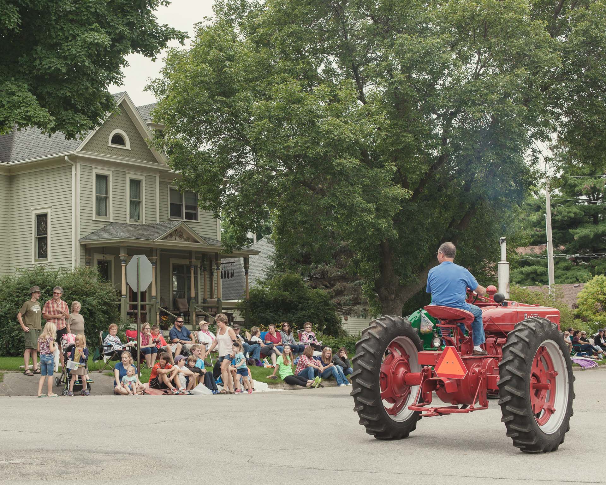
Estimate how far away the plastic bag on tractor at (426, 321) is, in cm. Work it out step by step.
Edges: (422, 309), (422, 334)
Actual size ~ 28.5 cm
Size in pixels = 334 - 309 = 25 px
Focal length ~ 810 px
Depth = focal length * actual size / size in pixels = 810 * 28.5 / 25 = 923.4 cm
